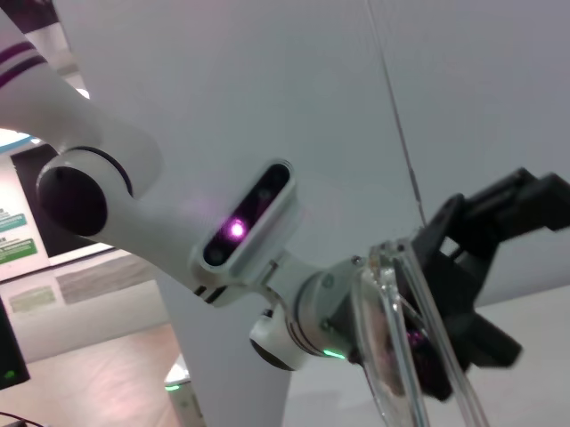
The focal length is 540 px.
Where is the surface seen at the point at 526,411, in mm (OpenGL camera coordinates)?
(204, -170, -470)

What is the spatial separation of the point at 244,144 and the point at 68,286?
323.4cm

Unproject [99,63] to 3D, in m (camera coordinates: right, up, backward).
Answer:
(-0.248, 0.196, -0.703)

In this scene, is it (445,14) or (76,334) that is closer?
(445,14)

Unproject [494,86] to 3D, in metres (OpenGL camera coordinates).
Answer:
(0.252, 0.158, -0.672)

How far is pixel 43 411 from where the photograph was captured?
8.199 feet

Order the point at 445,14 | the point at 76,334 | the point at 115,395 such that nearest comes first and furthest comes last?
1. the point at 445,14
2. the point at 115,395
3. the point at 76,334

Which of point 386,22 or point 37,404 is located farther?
point 37,404

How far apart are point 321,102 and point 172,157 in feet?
0.690

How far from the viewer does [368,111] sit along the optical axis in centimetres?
68.9

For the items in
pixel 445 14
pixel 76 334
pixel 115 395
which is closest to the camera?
pixel 445 14

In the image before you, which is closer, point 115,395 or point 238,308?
point 238,308

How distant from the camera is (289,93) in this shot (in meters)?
0.692

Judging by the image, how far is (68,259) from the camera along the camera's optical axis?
3.576m

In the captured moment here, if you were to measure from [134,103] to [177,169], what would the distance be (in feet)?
0.330

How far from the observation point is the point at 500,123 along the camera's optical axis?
68.1cm

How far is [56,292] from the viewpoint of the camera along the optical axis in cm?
357.2

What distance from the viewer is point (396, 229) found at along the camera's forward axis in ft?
2.360

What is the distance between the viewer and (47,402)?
2597 millimetres

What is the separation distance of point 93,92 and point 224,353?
400 mm

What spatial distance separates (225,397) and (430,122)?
481 mm

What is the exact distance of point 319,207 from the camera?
720 mm

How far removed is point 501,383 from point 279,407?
1.184 ft
